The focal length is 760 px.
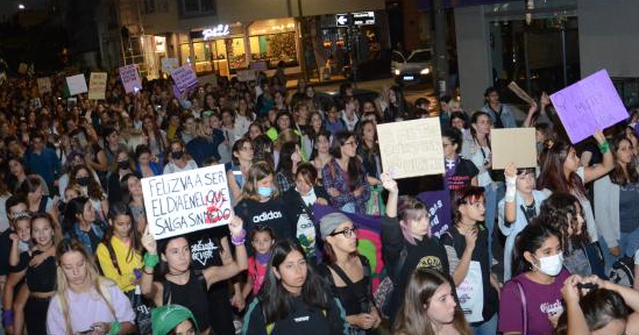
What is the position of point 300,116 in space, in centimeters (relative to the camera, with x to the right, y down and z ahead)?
(-35, -95, 1418)

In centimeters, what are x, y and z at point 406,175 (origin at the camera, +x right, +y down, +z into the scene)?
(84, 7, 731)

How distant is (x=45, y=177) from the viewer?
13738 millimetres

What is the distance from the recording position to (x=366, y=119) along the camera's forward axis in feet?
36.4

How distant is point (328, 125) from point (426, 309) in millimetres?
10008

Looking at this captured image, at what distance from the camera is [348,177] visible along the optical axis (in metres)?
9.09

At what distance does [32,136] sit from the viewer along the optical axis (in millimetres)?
14968

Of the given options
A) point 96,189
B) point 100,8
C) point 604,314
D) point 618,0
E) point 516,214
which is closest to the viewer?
point 604,314

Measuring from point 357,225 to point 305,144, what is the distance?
18.3 feet

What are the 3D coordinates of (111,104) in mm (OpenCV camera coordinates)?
(-6179, -1881, 22407)

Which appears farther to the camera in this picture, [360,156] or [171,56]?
[171,56]

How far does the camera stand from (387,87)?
16.8 metres

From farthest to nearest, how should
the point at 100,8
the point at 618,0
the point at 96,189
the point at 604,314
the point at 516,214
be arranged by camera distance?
the point at 100,8
the point at 618,0
the point at 96,189
the point at 516,214
the point at 604,314

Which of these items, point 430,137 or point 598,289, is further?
point 430,137

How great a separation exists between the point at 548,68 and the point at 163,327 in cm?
1822

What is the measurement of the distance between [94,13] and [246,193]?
221 ft

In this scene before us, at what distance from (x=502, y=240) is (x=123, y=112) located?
43.0 feet

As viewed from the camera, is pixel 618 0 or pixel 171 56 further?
pixel 171 56

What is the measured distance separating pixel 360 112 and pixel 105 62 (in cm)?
5642

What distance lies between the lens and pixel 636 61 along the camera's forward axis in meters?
17.4

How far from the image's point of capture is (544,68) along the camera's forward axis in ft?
68.1

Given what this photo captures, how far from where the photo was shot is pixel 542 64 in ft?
68.0

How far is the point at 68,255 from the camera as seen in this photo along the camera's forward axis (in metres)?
5.47
